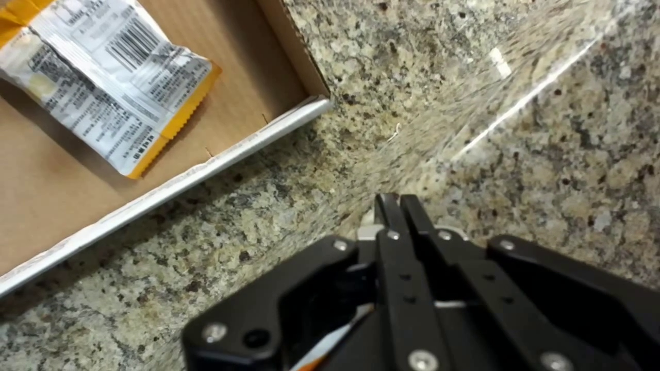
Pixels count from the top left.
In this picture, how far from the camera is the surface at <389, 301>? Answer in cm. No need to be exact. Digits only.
9
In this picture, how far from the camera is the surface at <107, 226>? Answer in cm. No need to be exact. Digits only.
22
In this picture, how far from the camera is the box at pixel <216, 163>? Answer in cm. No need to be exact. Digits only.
23
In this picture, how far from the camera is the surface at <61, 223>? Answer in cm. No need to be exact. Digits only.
24
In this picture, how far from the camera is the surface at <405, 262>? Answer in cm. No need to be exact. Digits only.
11
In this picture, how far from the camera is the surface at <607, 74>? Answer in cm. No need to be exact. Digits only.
19
